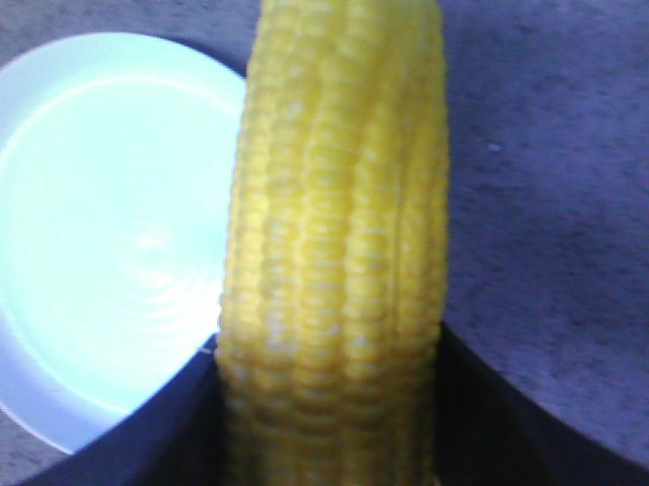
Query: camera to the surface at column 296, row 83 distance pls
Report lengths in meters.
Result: 0.090 m
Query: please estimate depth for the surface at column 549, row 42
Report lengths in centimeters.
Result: 20.8 cm
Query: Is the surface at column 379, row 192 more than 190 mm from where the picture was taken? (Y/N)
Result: N
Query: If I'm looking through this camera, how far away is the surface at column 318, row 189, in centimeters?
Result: 8.6 cm
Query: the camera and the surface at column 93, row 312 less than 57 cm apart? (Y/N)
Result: Y
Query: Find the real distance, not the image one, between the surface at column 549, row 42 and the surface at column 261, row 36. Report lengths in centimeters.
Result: 15.6 cm
